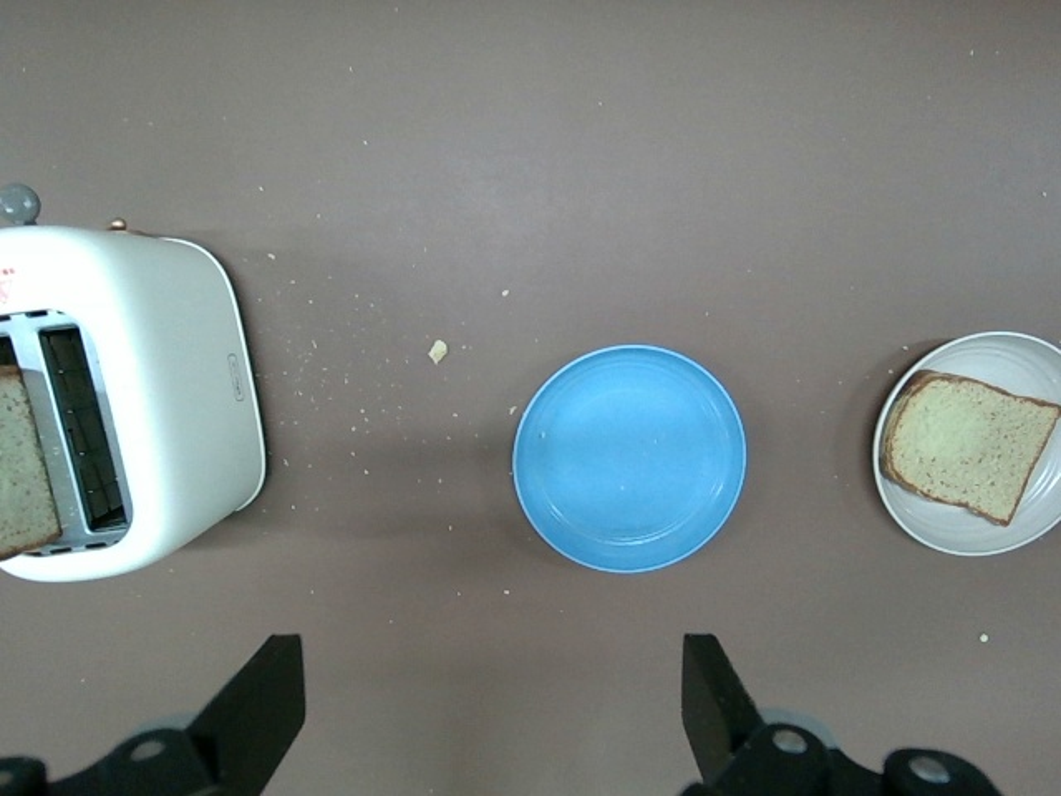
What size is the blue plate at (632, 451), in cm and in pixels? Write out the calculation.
Physical span: about 19.7 cm
Edges: (514, 458), (745, 458)
Span in the image = 745 - 514 = 231 px
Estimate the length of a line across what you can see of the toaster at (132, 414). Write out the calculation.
Physical span: about 21.9 cm
Edges: (132, 234), (132, 569)
Span in the image = 569 - 234 = 335 px
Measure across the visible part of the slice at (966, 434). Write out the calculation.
Physical span: about 10.7 cm
Edges: (942, 501), (985, 385)
Span in the image = sqrt((985 - 942)^2 + (501 - 385)^2) = 124 px
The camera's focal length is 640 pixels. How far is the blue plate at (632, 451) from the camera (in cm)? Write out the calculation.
Distance from the camera = focal length * physical span / span in the image = 640 * 19.7 / 231 = 54.6 cm
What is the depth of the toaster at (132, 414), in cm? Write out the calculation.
Distance from the camera = focal length * physical span / span in the image = 640 * 21.9 / 335 = 41.8 cm
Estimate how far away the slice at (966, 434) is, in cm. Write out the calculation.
Distance from the camera = focal length * physical span / span in the image = 640 * 10.7 / 124 = 55.2 cm
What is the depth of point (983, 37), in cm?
51.7
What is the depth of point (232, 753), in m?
0.116
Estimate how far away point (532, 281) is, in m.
0.541
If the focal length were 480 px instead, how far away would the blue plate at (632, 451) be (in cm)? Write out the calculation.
Distance from the camera = focal length * physical span / span in the image = 480 * 19.7 / 231 = 40.9 cm
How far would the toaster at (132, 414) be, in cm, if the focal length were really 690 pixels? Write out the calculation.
Distance from the camera = focal length * physical span / span in the image = 690 * 21.9 / 335 = 45.1 cm
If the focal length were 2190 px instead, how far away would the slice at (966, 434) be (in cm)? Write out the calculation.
Distance from the camera = focal length * physical span / span in the image = 2190 * 10.7 / 124 = 189.0 cm
